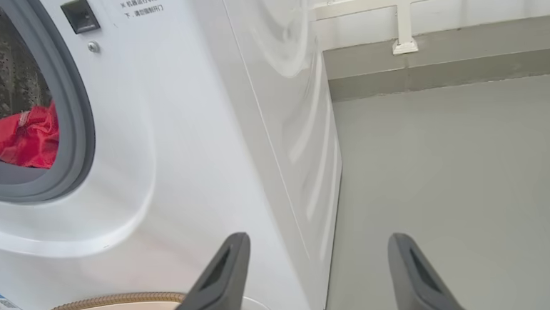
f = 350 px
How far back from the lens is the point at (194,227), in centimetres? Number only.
36.4
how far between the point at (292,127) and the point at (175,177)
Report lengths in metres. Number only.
0.150
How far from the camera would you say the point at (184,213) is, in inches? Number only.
13.9
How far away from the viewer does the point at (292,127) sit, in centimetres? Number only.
41.3
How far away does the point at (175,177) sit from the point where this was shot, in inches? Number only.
12.8
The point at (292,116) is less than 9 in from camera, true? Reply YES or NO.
NO
